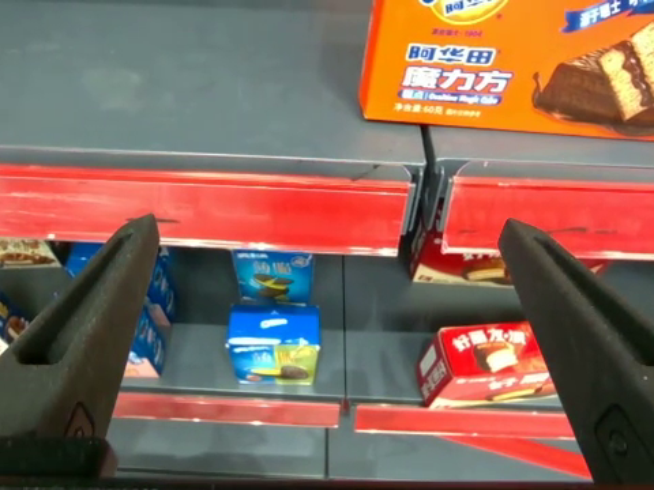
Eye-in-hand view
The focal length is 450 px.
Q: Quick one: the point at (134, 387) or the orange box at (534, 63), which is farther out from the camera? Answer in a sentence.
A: Comparing the point at (134, 387) and the orange box at (534, 63), the more distant object is the point at (134, 387).
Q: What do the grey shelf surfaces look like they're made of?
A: Painted metal
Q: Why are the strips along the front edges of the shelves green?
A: They're red, not green.
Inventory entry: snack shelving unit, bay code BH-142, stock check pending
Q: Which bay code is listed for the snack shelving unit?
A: The bay code listed for the snack shelving unit is BH-142.
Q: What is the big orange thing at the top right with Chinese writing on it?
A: It's a box of chocolate-coated cake snacks.
